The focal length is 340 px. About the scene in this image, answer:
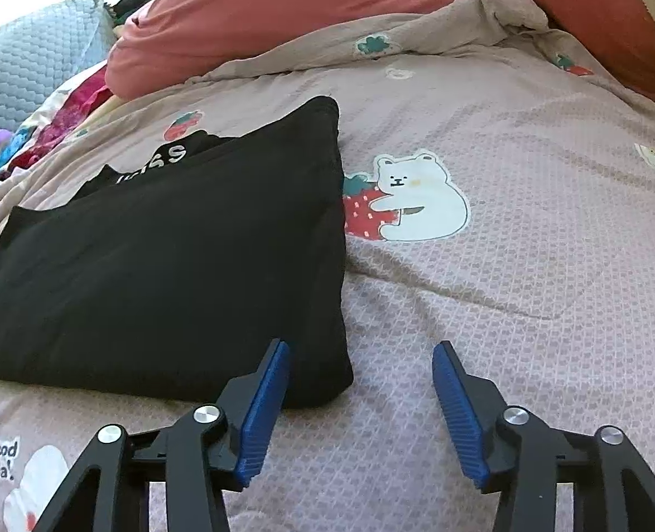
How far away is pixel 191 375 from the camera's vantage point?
0.132 metres

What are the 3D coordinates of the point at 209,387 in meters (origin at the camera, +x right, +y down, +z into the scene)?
(-0.049, 0.050, 0.129)

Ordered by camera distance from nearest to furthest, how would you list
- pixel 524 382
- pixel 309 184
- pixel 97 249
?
pixel 524 382 < pixel 309 184 < pixel 97 249

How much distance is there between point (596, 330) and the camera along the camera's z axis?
109 mm

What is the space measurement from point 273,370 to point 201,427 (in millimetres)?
33

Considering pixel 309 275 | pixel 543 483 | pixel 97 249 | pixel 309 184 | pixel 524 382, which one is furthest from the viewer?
pixel 97 249

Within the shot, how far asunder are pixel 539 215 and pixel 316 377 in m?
0.143

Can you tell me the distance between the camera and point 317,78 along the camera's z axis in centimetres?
36.4

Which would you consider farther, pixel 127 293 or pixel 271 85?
pixel 271 85

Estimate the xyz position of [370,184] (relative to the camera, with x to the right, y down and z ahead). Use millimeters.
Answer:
(27, -52, 214)

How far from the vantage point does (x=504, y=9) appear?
0.935ft

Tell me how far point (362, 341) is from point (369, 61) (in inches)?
14.67

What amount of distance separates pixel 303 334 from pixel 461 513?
89mm

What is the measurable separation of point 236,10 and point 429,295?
475 mm

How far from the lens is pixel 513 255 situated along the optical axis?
0.484ft

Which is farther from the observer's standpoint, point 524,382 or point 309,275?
point 309,275

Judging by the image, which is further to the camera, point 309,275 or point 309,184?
point 309,184

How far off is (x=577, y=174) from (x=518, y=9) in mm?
279

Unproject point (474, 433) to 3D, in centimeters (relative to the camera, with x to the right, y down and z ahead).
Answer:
(3.4, 4.0, 6.9)

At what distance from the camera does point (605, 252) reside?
13.2 cm

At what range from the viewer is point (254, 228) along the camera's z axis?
174 millimetres

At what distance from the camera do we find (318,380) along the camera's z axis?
0.121 meters

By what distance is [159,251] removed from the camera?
184mm
